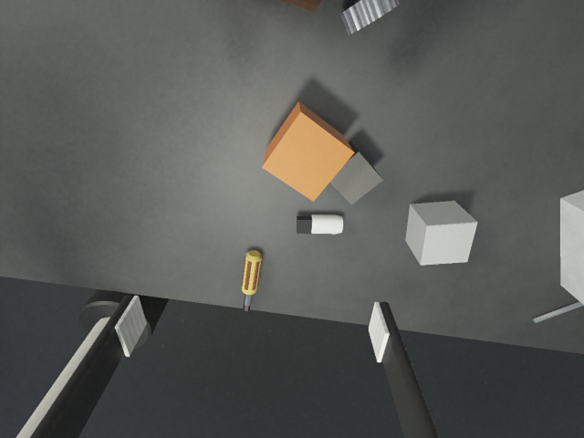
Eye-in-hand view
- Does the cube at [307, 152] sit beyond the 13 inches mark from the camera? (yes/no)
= no
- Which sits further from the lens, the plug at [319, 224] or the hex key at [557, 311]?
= hex key
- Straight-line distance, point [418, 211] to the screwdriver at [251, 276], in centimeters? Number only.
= 19.0
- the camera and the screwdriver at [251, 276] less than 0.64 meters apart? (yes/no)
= yes
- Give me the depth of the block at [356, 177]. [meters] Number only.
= 0.259
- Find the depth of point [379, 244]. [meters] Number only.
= 0.337
